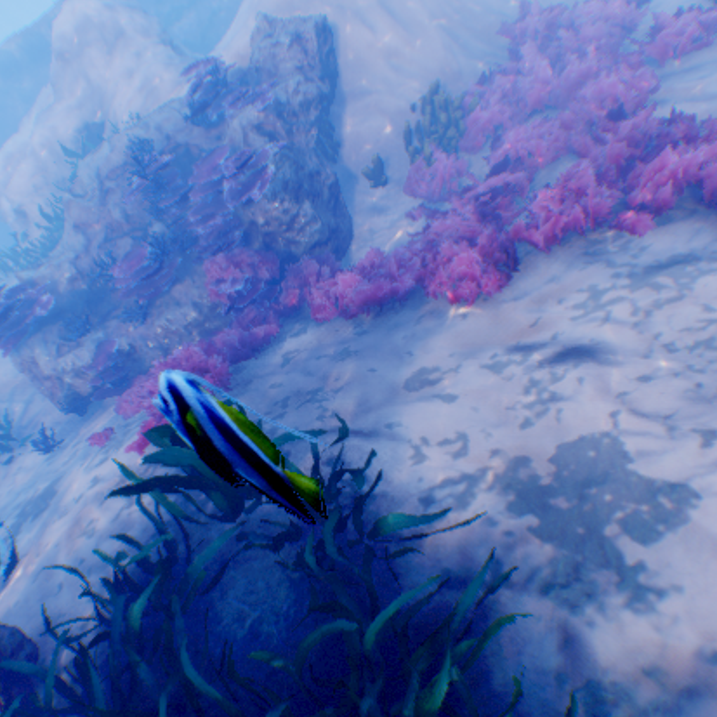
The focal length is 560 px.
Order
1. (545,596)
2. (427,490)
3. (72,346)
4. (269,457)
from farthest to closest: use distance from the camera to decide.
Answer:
(72,346) > (427,490) > (545,596) > (269,457)

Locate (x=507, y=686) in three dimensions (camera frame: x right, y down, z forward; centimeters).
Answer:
(95, 212, 353)

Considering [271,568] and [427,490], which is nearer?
[271,568]

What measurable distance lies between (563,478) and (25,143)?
19.2 metres

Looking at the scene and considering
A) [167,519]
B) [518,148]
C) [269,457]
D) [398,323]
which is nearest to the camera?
[269,457]

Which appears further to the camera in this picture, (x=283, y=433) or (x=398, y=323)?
(x=398, y=323)

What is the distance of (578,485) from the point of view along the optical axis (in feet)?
14.9

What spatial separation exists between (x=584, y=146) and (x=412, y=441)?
5.39 m

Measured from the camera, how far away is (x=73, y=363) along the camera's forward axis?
9932mm

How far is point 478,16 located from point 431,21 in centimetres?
128

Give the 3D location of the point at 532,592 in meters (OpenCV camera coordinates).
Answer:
(1.21, 1.67, 3.95)

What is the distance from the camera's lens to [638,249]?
6.43 m

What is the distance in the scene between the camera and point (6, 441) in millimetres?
10935

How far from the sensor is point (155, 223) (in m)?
10.4

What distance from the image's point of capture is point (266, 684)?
12.5 feet

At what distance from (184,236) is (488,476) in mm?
7798

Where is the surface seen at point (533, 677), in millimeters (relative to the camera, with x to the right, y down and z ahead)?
(1114, 2065, 3540)

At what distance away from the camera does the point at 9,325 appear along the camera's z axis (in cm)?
1011

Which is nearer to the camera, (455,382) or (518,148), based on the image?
(455,382)

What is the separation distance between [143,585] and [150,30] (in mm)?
16032

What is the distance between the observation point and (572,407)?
5.06m

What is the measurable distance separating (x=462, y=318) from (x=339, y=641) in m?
3.86

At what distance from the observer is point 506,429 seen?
5.14m
